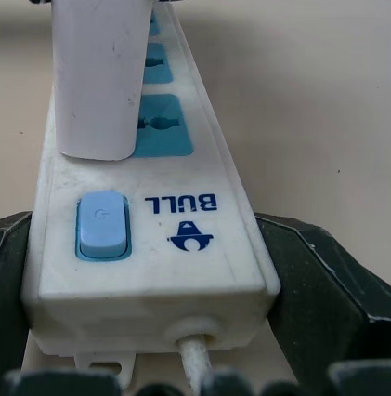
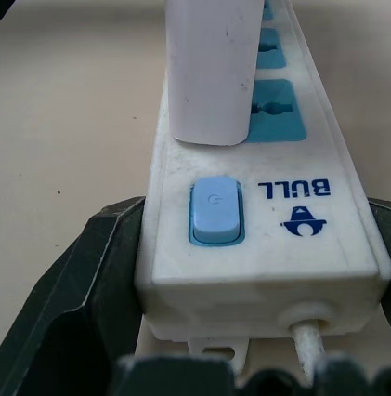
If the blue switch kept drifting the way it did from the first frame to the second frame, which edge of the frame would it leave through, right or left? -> right
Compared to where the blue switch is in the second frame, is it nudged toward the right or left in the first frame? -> left
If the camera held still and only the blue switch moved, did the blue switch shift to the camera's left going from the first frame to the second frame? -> no
